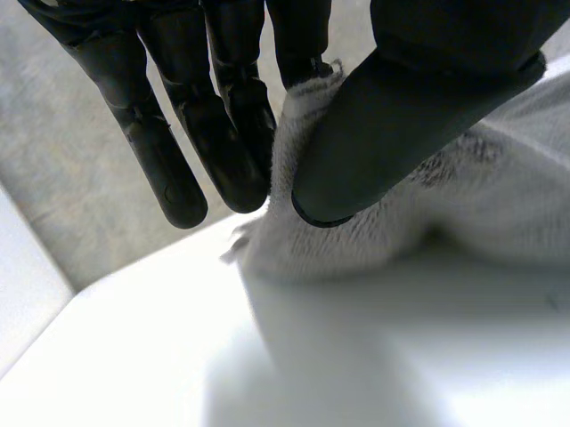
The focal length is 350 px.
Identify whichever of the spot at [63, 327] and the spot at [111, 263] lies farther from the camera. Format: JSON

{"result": "spot at [111, 263]"}

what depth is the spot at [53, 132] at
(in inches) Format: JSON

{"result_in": 21.7}

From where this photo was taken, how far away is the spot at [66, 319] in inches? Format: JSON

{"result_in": 18.5}

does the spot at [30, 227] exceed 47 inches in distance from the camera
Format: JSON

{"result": false}

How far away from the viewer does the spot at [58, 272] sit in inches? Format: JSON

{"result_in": 22.3}

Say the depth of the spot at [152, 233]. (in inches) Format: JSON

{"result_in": 24.2}

